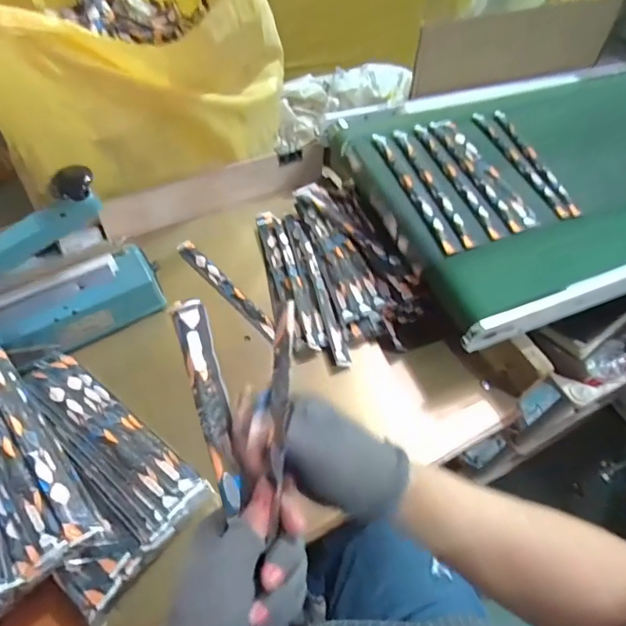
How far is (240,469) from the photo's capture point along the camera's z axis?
11.95 inches

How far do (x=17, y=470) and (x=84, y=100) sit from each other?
16.16 inches

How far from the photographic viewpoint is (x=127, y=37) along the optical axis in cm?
69.5

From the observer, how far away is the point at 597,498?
1128 mm

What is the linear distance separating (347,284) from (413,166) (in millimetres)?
193

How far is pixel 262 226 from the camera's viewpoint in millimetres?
739

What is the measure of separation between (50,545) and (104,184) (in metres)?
0.46

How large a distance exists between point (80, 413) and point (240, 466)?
0.30m

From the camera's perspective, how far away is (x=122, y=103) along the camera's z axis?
22.61 inches

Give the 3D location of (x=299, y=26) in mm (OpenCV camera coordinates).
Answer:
(-30, -664, 1120)

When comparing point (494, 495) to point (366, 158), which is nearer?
point (494, 495)

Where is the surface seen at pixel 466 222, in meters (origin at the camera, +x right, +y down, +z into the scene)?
(0.198, -0.117, 0.615)

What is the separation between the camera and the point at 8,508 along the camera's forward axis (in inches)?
16.88

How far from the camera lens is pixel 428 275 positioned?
58.7 centimetres

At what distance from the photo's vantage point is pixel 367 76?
111.7 centimetres

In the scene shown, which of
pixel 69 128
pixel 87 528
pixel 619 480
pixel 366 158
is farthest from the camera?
pixel 619 480

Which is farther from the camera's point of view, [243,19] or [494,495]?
[243,19]

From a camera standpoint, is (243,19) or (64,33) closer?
(64,33)

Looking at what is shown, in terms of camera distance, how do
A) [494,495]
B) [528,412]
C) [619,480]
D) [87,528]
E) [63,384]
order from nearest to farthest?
1. [494,495]
2. [87,528]
3. [63,384]
4. [528,412]
5. [619,480]

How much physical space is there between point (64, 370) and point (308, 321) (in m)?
0.29

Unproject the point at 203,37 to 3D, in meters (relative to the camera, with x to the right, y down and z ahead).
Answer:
(-0.125, -0.315, 0.553)

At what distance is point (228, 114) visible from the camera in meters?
0.68

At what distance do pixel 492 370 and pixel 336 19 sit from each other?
93.1cm
